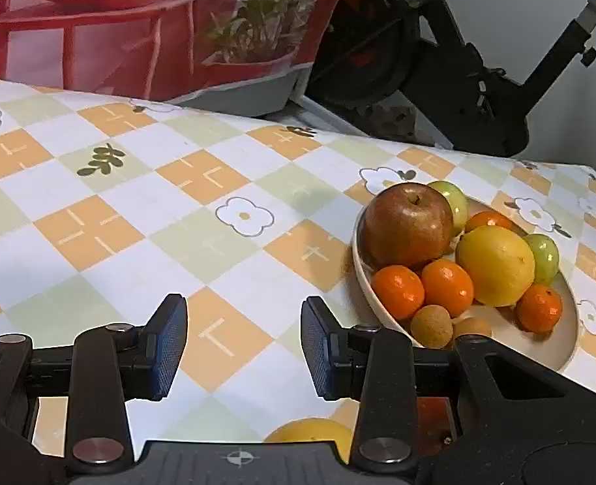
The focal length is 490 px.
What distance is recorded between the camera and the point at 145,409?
0.232 m

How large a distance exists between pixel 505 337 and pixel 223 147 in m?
0.282

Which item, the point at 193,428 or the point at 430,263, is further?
the point at 430,263

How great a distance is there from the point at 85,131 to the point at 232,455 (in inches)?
15.01

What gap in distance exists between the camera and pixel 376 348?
0.339 feet

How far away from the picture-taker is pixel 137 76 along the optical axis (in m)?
0.873

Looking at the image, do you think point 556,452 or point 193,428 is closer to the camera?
point 556,452

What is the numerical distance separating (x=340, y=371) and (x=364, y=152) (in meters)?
0.396

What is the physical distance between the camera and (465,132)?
1.299 metres

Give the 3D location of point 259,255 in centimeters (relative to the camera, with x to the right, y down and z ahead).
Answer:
(-2.7, 0.9, 33.6)

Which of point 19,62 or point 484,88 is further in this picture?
point 484,88

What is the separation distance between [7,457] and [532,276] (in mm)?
341

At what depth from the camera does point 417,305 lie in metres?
0.308

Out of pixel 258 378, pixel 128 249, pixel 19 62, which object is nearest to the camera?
pixel 258 378

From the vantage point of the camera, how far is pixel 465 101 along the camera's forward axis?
49.22 inches

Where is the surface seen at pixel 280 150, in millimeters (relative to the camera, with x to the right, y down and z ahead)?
(-15, -84, 444)

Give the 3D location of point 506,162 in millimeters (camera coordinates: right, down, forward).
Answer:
(267, -95, 577)

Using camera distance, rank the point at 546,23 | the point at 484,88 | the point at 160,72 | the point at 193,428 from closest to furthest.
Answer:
1. the point at 193,428
2. the point at 160,72
3. the point at 484,88
4. the point at 546,23

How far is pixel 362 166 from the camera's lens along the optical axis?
46.2 cm

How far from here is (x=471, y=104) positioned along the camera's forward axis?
4.070ft

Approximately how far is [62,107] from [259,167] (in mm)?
192

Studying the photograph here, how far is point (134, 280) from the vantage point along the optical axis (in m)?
0.289

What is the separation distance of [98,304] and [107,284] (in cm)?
1.7
